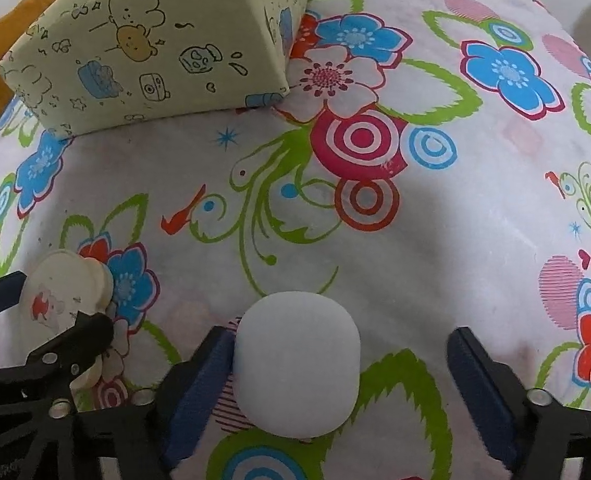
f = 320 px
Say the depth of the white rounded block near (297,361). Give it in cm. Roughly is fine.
~11 cm.
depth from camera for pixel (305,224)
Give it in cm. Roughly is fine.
~14 cm.
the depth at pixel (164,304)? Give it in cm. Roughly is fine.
~14 cm.
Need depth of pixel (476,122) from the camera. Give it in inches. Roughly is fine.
~6 in.
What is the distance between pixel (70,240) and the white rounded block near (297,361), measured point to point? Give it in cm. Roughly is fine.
~16 cm.
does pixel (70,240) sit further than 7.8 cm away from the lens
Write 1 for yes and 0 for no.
1
